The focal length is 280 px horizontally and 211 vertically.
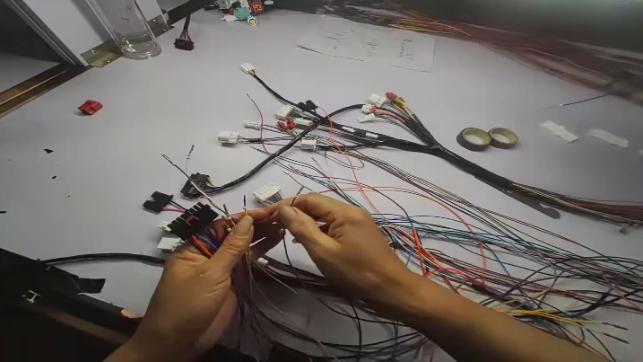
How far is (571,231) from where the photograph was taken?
0.382m

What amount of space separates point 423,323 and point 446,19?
0.846 meters

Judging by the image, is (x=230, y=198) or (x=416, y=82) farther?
(x=416, y=82)

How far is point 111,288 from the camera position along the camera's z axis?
0.314m

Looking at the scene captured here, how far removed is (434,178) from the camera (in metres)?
0.394

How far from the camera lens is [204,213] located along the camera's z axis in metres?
0.255

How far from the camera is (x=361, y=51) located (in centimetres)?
55.4

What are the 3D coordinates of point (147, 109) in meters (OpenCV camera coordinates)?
(-0.280, -0.152, 0.436)

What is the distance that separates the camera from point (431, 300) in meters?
0.217

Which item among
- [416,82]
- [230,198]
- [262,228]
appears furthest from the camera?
[416,82]

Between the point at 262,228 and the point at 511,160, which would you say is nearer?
the point at 262,228

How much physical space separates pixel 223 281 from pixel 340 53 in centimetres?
56.2

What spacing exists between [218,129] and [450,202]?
0.356 metres

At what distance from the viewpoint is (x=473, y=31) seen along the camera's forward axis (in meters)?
0.625

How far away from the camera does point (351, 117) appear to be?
1.475 feet

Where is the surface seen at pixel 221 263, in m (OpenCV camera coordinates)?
(-0.076, 0.079, 0.236)

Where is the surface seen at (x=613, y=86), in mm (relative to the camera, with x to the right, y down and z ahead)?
(598, -256, 536)

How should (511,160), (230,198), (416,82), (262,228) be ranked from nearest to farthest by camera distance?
(262,228) → (230,198) → (511,160) → (416,82)

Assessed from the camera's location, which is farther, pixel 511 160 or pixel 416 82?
pixel 416 82

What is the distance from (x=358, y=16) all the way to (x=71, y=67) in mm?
643

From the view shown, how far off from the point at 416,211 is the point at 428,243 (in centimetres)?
4.8

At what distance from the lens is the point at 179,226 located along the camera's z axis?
9.64 inches

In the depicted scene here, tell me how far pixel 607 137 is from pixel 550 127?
0.302 ft
